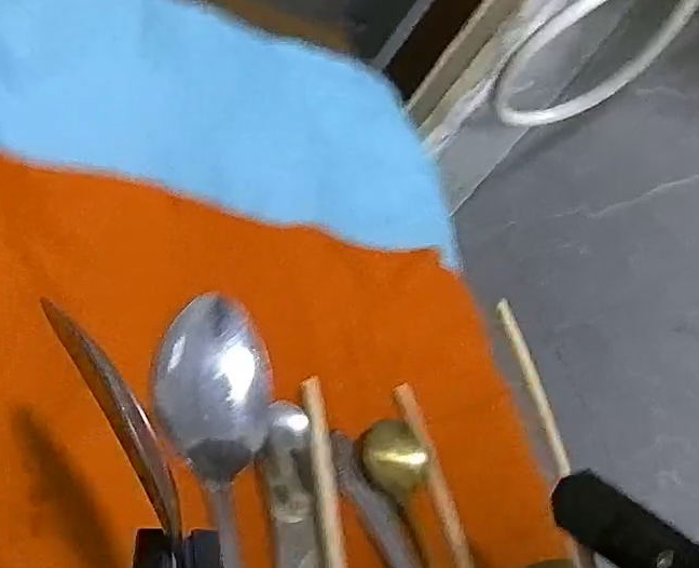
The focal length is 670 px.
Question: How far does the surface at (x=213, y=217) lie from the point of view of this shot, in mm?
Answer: 249mm

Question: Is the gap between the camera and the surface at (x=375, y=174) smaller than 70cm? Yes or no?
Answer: yes

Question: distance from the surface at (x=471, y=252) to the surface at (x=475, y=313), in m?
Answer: 0.639m

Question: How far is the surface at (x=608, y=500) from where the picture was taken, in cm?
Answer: 17.0cm

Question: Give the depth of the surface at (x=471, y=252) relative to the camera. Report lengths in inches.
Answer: 37.8in

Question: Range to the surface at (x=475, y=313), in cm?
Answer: 33.6cm

